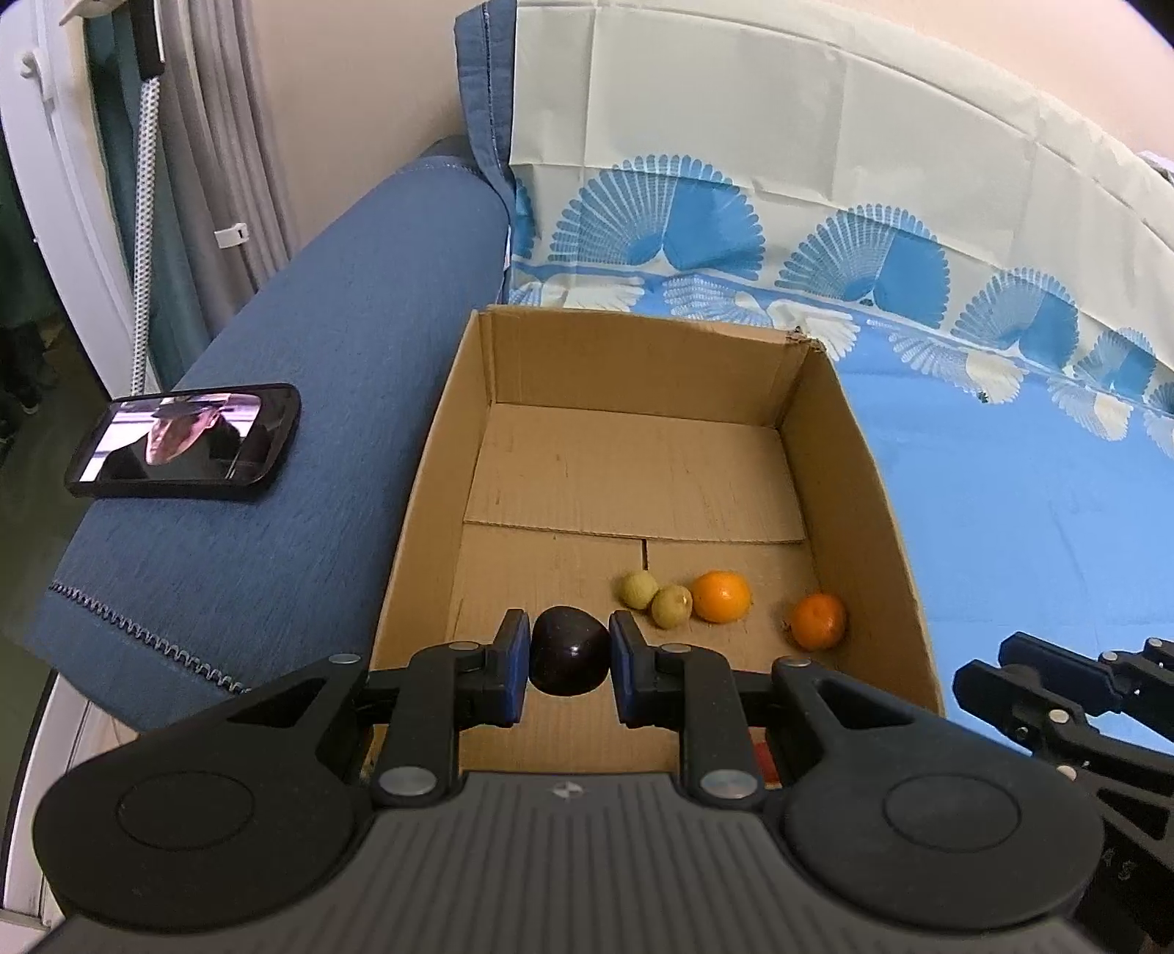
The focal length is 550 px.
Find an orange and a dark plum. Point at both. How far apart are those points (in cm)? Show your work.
Orange: pixel (723, 596), depth ≈ 34.3 cm
Dark plum: pixel (570, 650), depth ≈ 13.3 cm
Gap across the image ≈ 10.3 cm
Depth gap = 34.3 − 13.3 = 21.0 cm
Total distance = √(gap across the image² + depth gap²) = √(10.3² + 21.0²) = 23.4 cm
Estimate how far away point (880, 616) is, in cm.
28.9
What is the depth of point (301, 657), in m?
0.24
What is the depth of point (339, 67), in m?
0.64
